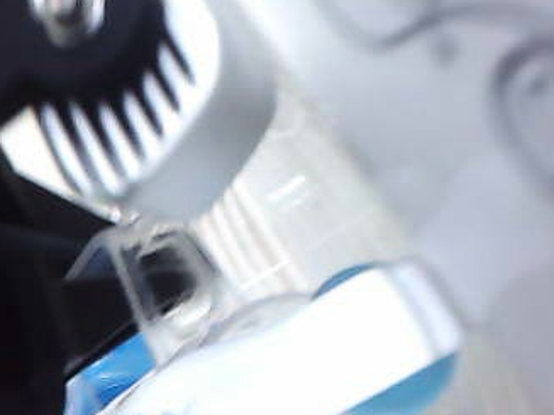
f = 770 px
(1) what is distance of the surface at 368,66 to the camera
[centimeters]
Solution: It's roughly 8.1 centimeters from the lens.
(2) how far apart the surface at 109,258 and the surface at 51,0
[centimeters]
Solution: I'd say 8.9 centimeters.
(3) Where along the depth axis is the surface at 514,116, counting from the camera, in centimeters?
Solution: Somewhere near 6.5 centimeters.
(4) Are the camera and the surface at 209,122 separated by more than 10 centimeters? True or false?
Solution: false
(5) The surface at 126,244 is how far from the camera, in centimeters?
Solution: 16.5 centimeters, roughly.
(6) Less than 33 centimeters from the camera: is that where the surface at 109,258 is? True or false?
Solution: true
